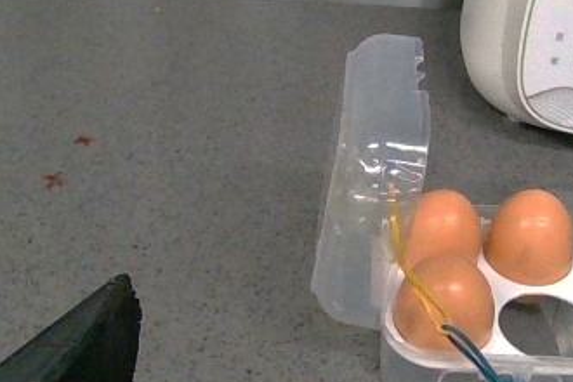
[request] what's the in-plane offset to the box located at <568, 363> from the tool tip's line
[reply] Right by 7.6 centimetres and down by 14.3 centimetres
